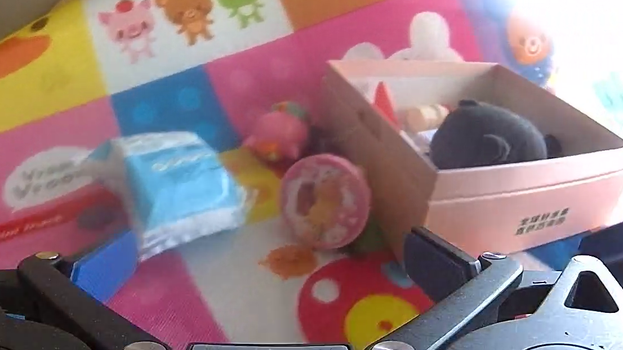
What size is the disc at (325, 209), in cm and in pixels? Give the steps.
True span ≈ 5.7 cm
Edge pixels: (325, 153), (325, 251)
Span in the image = 251 − 153 = 98 px
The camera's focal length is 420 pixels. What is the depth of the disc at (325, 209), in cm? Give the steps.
Depth = focal length × true span / span in the image = 420 × 5.7 / 98 = 24.4 cm
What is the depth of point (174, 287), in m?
0.207
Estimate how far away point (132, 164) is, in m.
0.234
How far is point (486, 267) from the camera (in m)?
0.093
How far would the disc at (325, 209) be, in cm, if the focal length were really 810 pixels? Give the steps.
Depth = focal length × true span / span in the image = 810 × 5.7 / 98 = 47.1 cm
